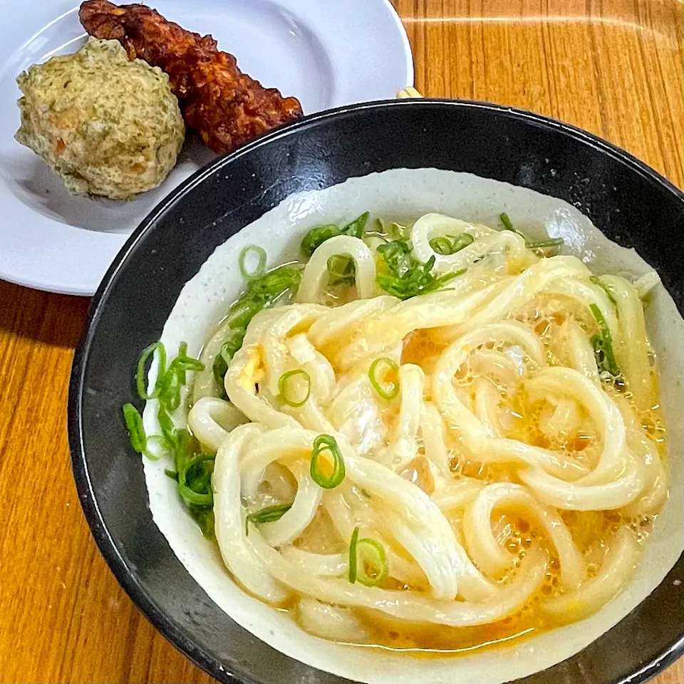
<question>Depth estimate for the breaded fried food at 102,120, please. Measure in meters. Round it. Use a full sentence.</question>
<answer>The breaded fried food at 102,120 sits 0.36 meters from the camera.</answer>
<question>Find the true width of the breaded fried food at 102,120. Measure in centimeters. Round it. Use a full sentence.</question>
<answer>For the breaded fried food at 102,120, the width is 6 centimeters.</answer>
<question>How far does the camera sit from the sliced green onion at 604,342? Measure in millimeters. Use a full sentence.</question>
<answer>From the lens, the sliced green onion at 604,342 is about 304 millimeters away.</answer>
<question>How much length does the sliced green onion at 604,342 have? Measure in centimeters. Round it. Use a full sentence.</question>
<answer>The length of the sliced green onion at 604,342 is about 2 centimeters.</answer>
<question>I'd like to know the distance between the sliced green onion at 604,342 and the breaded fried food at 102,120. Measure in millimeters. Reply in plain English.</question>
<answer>Straight-line distance, the sliced green onion at 604,342 to the breaded fried food at 102,120: 174 millimeters.</answer>
